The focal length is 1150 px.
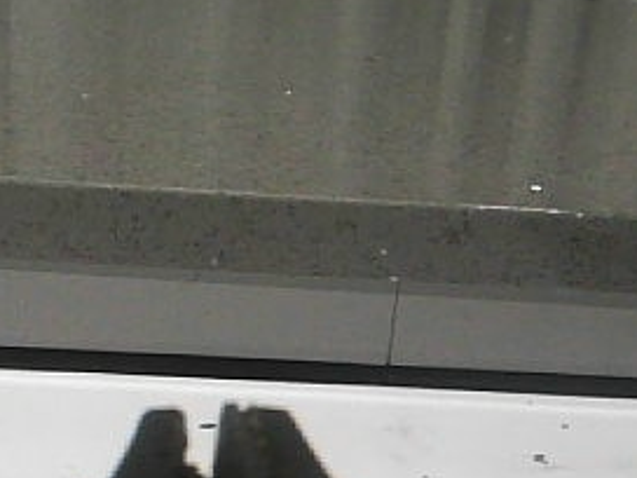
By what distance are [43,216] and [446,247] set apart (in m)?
0.186

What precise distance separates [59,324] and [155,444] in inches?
17.48

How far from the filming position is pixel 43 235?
519 millimetres

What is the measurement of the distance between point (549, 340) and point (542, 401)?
0.030m

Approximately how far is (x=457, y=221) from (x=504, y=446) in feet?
0.337

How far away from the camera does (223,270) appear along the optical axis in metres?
0.535

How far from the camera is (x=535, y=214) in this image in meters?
0.535

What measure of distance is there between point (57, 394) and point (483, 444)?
19.4 cm

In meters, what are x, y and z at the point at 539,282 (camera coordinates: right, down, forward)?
(0.103, 0.020, 0.551)

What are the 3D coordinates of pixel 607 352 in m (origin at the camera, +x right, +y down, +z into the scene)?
(0.140, 0.055, 0.576)

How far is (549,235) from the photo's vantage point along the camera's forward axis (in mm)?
540

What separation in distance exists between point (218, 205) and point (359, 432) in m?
0.120

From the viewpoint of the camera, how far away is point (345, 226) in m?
0.529

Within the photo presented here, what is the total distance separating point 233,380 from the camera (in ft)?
1.807

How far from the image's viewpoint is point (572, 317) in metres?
0.565

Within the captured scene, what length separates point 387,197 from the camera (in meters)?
0.532

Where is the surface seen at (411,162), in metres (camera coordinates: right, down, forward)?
(0.046, -0.038, 0.585)

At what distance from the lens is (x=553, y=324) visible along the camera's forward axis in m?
0.566
